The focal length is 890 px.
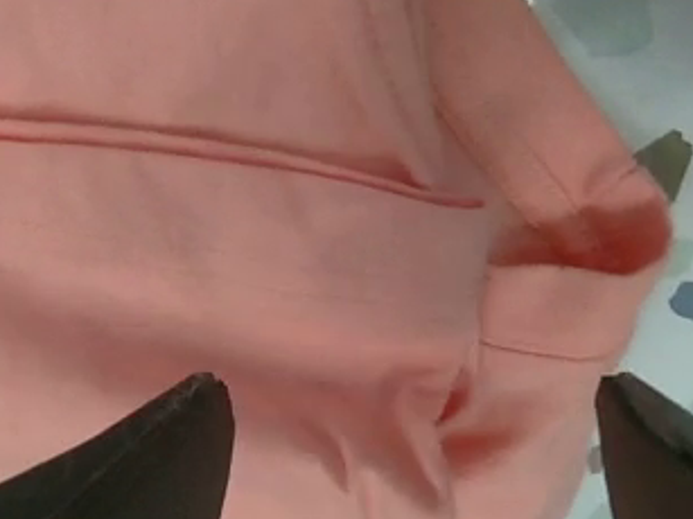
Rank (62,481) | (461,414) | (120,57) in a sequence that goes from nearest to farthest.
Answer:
(62,481) < (120,57) < (461,414)

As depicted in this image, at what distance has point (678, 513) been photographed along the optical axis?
0.103 meters

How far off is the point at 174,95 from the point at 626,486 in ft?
0.388

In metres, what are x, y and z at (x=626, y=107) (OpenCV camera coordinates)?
(0.062, -0.034, 0.194)

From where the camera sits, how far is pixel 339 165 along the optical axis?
0.193m

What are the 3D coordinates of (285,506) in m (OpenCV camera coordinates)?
(-0.013, 0.052, 0.188)

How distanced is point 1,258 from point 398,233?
0.281 ft

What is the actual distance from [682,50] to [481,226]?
0.058m

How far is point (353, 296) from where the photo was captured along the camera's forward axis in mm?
195

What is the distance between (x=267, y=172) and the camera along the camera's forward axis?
192 mm

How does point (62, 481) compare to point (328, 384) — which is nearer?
point (62, 481)

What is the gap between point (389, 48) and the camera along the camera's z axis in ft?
0.570

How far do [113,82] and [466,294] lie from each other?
86 millimetres

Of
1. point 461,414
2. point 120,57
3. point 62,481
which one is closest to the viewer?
point 62,481

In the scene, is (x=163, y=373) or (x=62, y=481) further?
(x=163, y=373)

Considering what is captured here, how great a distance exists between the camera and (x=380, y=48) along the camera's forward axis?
0.174m

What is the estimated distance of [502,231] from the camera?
0.200m

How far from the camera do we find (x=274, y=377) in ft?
0.646

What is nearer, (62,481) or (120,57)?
(62,481)

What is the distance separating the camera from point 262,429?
0.617 ft

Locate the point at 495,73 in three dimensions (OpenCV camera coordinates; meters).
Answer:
(0.032, -0.040, 0.189)

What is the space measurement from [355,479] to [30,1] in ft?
0.380

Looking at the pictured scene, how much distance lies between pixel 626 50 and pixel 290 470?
115mm
